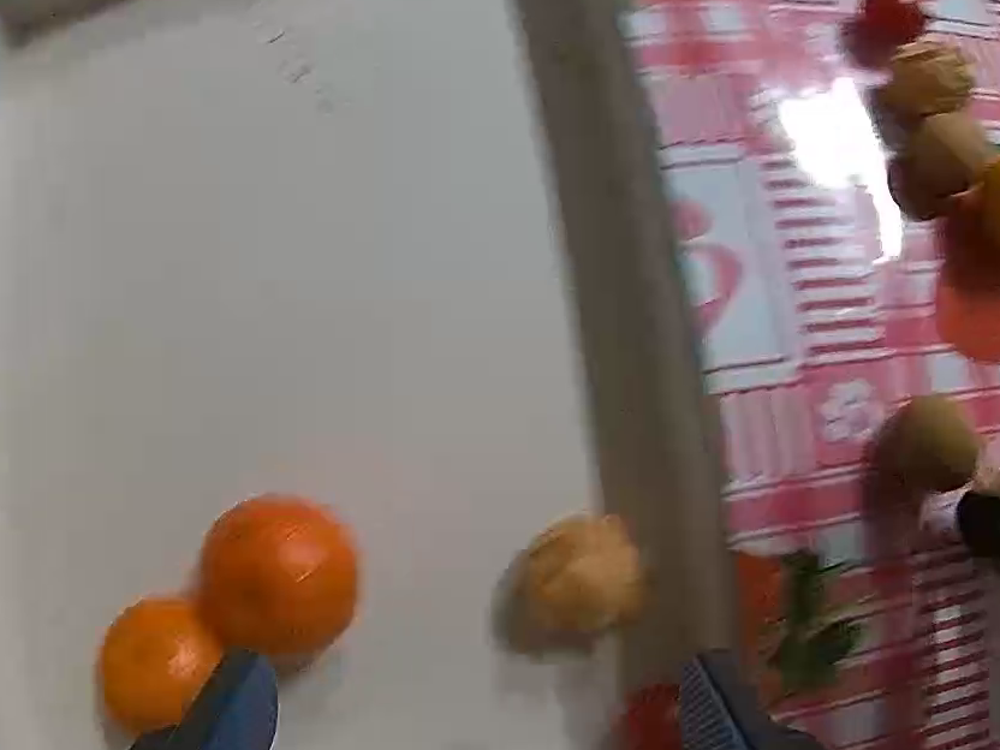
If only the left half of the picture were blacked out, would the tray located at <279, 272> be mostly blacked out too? Yes
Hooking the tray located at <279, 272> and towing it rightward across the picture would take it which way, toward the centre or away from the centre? Toward the centre
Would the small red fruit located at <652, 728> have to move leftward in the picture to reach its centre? Yes
